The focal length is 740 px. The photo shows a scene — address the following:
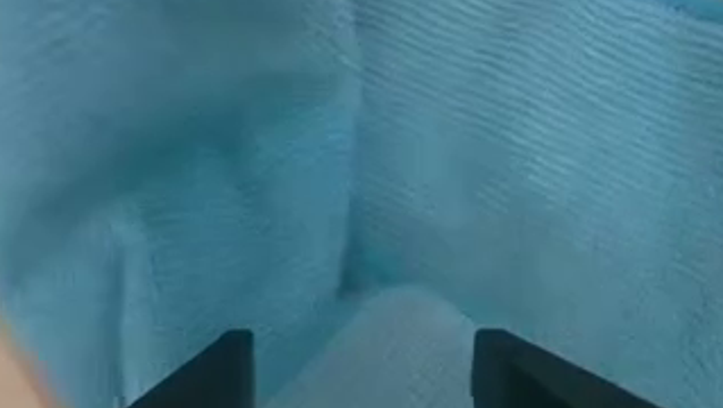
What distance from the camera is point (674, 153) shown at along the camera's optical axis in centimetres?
15.0

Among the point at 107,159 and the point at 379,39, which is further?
the point at 379,39

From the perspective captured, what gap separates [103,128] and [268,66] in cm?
3.1

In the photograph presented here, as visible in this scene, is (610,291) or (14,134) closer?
(14,134)

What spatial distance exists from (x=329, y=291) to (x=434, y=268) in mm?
23

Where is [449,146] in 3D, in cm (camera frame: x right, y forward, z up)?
(1.7, 15.1, 1.2)

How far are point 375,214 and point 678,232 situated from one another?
60 millimetres

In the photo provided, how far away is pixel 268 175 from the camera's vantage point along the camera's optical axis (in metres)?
0.136

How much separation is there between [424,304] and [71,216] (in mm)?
69

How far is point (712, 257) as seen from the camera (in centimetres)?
15.1

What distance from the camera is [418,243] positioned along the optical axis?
15.3 centimetres

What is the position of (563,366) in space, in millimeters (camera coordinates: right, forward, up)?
(25, 93, -20)

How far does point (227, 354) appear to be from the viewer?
0.091 meters

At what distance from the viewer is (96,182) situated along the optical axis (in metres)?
0.127

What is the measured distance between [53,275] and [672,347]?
12.2 cm

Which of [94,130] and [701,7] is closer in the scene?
[94,130]

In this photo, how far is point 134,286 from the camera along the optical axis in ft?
0.421

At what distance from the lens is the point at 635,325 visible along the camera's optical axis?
0.502ft

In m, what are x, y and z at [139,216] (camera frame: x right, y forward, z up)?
(-0.040, 0.128, -0.002)

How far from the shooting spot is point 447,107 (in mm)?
151

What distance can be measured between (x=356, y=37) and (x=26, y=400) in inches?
4.26
